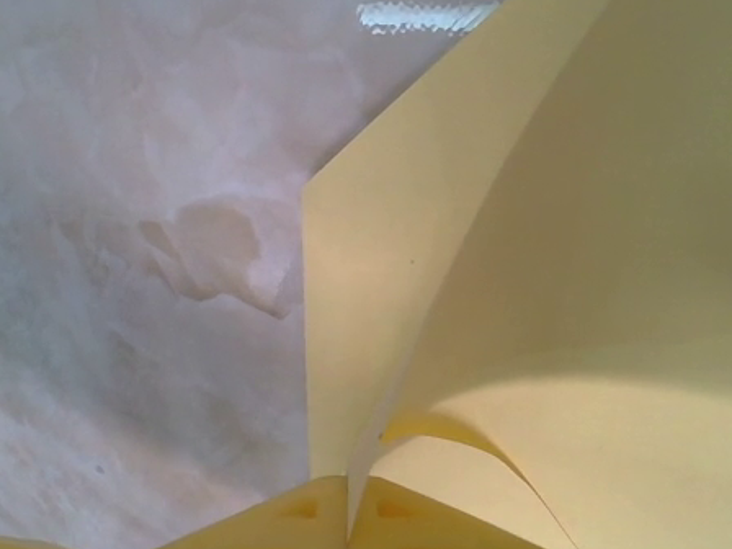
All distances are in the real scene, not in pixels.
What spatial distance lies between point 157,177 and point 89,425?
4.56 inches

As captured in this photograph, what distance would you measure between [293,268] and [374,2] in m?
0.057

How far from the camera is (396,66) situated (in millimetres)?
105

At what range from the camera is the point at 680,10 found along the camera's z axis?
8.1cm

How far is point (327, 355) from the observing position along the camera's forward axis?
142 millimetres

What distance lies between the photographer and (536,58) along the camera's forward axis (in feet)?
0.304

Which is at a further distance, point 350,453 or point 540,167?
point 350,453

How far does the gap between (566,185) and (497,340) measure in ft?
0.102

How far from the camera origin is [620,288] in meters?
0.100

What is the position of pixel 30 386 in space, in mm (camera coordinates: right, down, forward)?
(-125, 42, 235)

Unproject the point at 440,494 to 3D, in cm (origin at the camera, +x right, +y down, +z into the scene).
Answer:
(1.6, 4.7, 13.8)

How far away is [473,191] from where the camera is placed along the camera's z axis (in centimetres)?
10.6

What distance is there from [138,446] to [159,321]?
60mm

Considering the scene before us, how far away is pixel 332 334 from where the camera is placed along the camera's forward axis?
0.138 meters

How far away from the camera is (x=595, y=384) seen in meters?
0.109

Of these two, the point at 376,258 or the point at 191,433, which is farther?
the point at 191,433

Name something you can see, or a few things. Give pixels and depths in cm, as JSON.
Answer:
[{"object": "paper plane", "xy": [608, 276], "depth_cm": 10.0}]

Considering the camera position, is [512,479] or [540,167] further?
[512,479]
